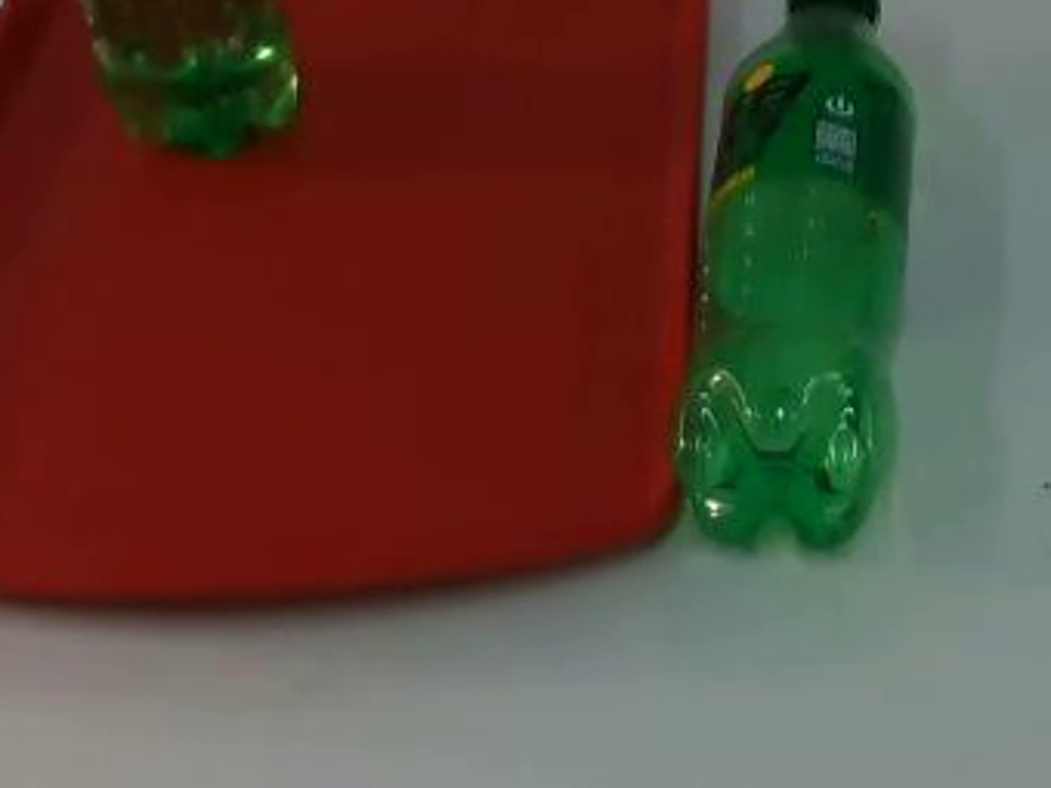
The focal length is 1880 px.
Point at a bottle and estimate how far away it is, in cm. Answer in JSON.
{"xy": [783, 424], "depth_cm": 48.2}
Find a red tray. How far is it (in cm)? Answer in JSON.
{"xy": [372, 353], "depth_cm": 57.6}
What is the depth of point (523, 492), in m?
0.534
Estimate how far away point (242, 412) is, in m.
0.563
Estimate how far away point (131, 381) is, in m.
0.574
